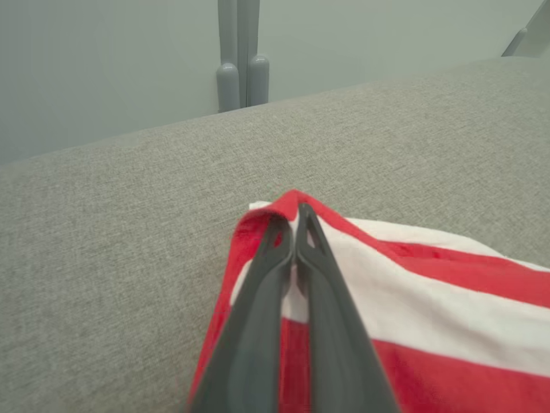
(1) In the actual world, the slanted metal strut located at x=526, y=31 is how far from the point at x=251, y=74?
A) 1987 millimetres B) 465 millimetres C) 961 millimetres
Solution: C)
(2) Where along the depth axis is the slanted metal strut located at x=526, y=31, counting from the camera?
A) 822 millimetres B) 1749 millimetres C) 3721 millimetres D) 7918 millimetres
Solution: A)
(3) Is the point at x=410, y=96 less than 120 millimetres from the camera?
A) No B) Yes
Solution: A)
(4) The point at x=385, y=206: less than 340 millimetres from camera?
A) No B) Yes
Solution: B)
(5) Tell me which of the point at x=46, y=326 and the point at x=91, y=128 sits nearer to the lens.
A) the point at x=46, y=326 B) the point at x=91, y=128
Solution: A)
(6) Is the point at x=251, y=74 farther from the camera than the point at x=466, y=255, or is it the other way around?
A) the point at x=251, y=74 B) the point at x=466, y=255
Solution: A)
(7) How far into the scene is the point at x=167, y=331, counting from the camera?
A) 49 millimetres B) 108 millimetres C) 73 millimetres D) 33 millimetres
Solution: B)
